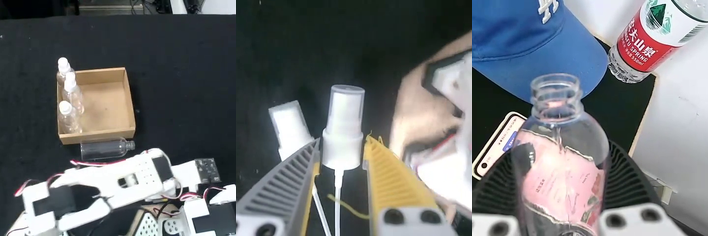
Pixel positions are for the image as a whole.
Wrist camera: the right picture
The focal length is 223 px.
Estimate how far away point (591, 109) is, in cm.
26.6
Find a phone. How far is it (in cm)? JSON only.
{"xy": [498, 147], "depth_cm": 22.0}
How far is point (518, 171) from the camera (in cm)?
10.7
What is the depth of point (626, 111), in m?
0.282
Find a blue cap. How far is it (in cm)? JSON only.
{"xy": [506, 34], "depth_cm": 20.1}
